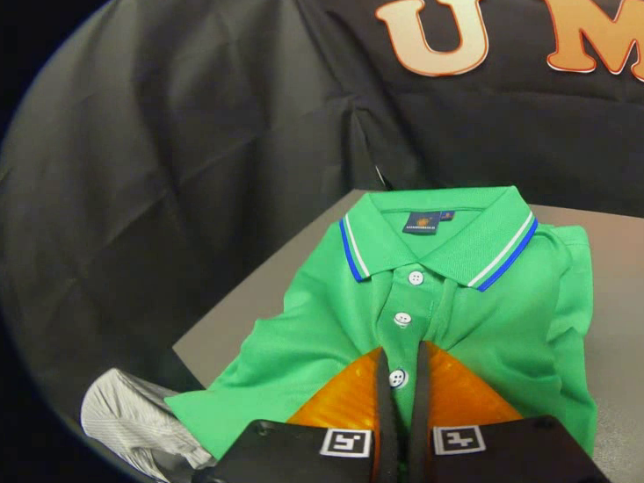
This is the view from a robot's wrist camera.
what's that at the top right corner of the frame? It's an orange letter M with a pale edge, on the black backdrop.
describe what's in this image A gripper with orange and black fingers is over a green polo shirt lying on a greyish tabletop, with a black cloth backdrop bearing orange letters behind it and some striped fabric at the lower left.
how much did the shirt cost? can't tell from the photo
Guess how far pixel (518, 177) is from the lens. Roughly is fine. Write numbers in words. sixty-eight centimetres
